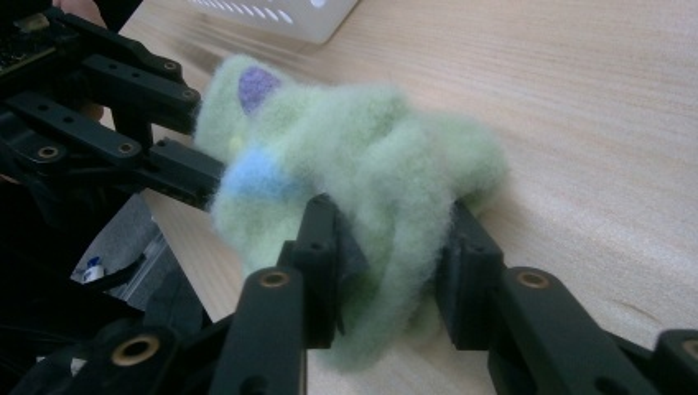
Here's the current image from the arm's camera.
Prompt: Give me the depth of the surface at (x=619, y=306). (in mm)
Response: 84

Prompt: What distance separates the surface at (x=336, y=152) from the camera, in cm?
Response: 8.5

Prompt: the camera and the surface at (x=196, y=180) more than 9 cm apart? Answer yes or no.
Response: yes

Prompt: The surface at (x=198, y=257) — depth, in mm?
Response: 177

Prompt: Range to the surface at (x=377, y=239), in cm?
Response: 8.0

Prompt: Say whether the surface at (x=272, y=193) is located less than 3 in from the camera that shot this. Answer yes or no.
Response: no

